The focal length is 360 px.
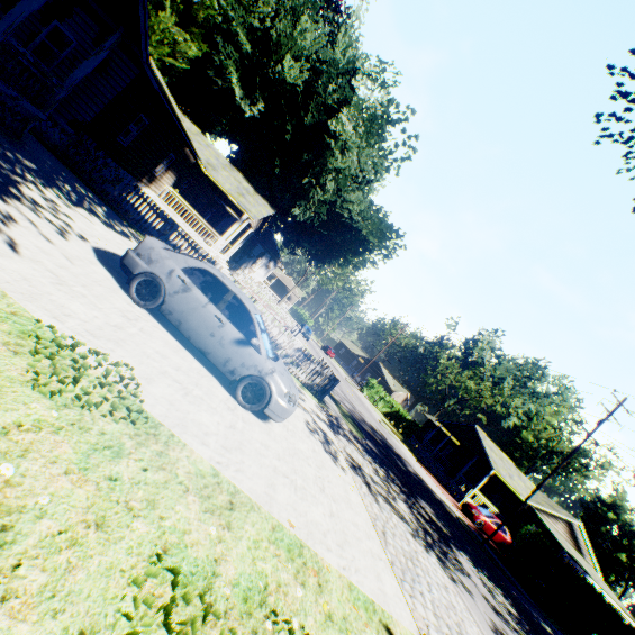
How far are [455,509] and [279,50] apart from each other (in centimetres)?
3634

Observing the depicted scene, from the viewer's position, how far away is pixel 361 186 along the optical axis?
107 ft

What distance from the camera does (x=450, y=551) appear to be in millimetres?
12426

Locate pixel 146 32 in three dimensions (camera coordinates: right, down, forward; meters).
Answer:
(-4.87, -8.11, 10.28)

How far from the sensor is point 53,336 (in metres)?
4.18

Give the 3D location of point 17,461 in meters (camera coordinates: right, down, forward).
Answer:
(-2.21, 1.06, 2.61)

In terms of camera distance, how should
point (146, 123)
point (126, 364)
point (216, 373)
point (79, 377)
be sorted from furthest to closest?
1. point (146, 123)
2. point (216, 373)
3. point (126, 364)
4. point (79, 377)

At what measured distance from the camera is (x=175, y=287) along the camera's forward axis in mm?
7294

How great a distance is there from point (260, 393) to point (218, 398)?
3.30ft

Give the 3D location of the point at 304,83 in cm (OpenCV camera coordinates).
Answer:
(-114, -1903, 2957)

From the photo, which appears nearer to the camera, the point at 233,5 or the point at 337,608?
the point at 337,608

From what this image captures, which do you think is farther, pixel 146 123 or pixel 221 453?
pixel 146 123

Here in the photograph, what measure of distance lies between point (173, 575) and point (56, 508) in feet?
3.49

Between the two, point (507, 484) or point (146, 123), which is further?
point (507, 484)

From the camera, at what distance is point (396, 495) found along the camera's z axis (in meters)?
12.7

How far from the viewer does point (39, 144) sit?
12536 mm

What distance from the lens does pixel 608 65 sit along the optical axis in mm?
11078

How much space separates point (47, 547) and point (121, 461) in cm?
116

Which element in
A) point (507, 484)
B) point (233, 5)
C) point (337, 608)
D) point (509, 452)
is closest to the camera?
point (337, 608)

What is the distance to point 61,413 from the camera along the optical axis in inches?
131

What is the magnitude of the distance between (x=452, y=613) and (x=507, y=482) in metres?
29.7

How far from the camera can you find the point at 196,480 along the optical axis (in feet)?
13.6

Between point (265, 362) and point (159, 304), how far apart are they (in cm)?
249
